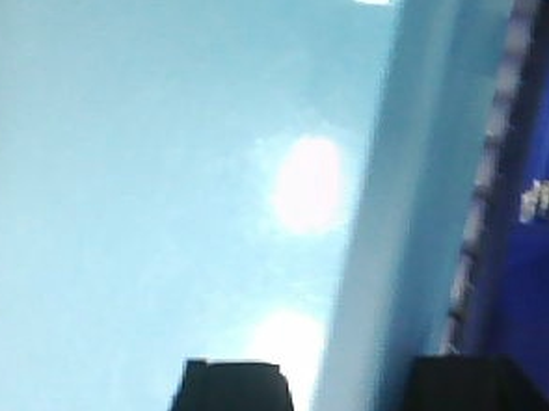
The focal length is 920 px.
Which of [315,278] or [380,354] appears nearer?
[380,354]

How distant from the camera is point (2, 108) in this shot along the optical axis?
241 mm

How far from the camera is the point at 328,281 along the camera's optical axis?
0.820 ft

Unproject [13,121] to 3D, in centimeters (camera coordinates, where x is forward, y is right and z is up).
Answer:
(24.2, -6.6, 2.2)

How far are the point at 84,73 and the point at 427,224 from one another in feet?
0.429

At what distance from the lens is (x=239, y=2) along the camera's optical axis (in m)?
0.249

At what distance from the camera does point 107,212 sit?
247mm

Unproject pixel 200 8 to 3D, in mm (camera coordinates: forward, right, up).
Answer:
(247, -20, 53)

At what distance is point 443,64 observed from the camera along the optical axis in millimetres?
140

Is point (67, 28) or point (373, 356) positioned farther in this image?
point (67, 28)

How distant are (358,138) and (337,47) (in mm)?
26

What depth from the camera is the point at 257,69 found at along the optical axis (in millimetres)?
249

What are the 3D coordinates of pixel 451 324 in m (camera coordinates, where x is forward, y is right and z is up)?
(0.435, 0.084, -0.057)

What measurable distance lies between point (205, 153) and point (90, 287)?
46 millimetres

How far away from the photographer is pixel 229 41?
0.248 metres

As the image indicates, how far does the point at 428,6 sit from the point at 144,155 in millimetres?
136

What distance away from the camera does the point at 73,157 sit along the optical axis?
24.5cm

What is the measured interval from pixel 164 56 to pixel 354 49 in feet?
0.169

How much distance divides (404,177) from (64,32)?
0.143 metres

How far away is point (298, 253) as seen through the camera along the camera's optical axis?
0.248m

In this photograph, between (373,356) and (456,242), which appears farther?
(456,242)
